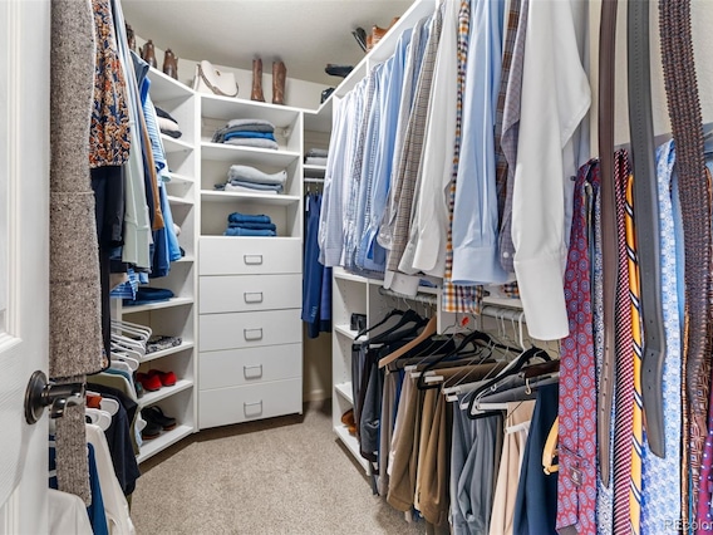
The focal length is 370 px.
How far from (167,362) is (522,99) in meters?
2.26

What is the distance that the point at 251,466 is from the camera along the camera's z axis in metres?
1.88

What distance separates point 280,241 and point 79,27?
68.2 inches

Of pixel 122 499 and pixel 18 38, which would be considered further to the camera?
pixel 122 499

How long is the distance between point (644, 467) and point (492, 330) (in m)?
0.94

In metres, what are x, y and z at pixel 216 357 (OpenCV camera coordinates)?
(-0.81, 0.52, 2.14)

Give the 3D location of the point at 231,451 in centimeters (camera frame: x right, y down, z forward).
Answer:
(-68, 100, 202)

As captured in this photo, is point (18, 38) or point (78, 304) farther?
point (78, 304)

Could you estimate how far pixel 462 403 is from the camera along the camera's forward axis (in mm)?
1015

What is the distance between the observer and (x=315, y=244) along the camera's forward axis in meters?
2.34

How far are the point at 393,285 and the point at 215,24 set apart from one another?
1900 millimetres

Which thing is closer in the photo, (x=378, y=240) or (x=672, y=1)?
(x=672, y=1)

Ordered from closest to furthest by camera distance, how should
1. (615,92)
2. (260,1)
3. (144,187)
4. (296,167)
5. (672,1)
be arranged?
(672,1) → (615,92) → (144,187) → (260,1) → (296,167)

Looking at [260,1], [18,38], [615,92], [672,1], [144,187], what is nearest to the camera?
[18,38]

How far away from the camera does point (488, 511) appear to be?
980 mm

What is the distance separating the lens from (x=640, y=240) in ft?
1.99

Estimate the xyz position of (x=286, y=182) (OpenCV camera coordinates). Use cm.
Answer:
(-48, -58, 254)

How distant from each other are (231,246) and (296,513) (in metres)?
1.39

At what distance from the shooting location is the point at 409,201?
3.12ft

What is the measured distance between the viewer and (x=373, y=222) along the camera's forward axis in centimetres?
113

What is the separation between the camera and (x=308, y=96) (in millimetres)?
2748

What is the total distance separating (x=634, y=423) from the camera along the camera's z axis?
62 cm

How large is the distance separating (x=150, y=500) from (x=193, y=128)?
1871mm
